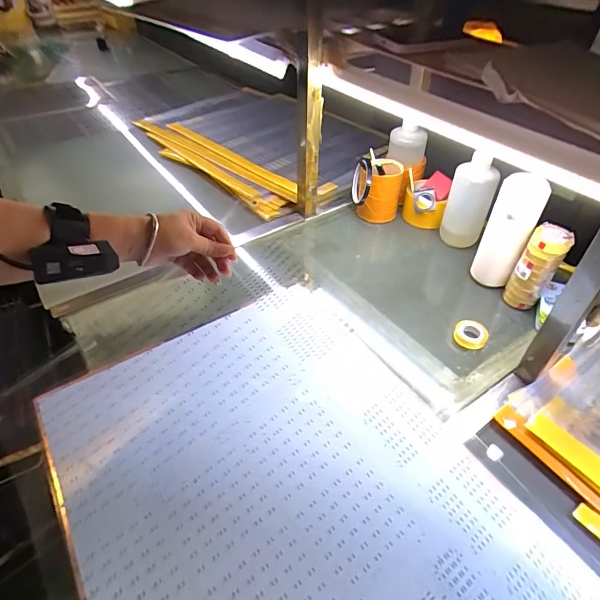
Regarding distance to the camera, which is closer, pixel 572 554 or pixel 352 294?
pixel 572 554

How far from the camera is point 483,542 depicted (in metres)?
0.40

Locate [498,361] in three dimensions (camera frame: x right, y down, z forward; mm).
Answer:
(282, 87, 587)

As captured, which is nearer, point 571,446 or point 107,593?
point 107,593

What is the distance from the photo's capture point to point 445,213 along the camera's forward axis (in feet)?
2.51

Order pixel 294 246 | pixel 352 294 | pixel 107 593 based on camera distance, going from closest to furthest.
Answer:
pixel 107 593
pixel 352 294
pixel 294 246

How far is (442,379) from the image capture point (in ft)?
1.87

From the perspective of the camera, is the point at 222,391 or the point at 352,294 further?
the point at 352,294

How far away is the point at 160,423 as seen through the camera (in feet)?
1.56

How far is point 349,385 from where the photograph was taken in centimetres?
47.4

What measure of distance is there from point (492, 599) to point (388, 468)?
0.454 ft

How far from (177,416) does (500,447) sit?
0.38 m

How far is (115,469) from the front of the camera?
17.76 inches

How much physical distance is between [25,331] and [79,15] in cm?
101.6

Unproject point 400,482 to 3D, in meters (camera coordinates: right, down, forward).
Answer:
(0.106, 0.192, 0.433)

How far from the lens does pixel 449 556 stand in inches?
15.59

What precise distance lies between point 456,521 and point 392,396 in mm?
135

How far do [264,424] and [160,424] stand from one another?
120 millimetres

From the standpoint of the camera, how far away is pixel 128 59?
139.8cm

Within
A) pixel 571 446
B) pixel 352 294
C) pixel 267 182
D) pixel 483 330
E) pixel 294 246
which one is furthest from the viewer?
pixel 267 182

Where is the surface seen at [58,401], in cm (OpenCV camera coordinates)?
(-29.5, 12.4, 50.4)

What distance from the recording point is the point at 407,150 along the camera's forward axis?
808 mm

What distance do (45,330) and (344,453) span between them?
796 millimetres
